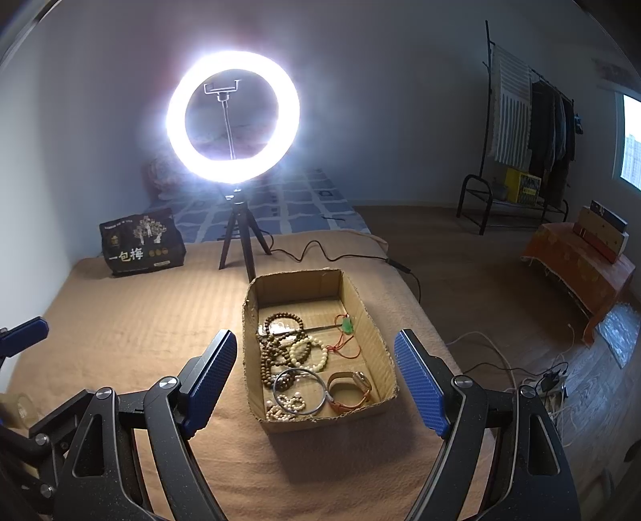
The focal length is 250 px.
the tan ribbed blanket at pixel (140, 321) distance from viewpoint (centimeters): 40.1
the black tripod at pixel (244, 230) range from camera (centimeters): 49.3
Euclidean the shallow open-topped box at pixel (359, 306)–the tan-strapped watch at pixel (351, 391) (centimeters): 13.3
camera-nearest of the shallow open-topped box at pixel (359, 306) and the black printed bag at pixel (142, 245): shallow open-topped box
the spot at (246, 448) vs the tan-strapped watch at pixel (351, 391) nearer: spot at (246, 448)
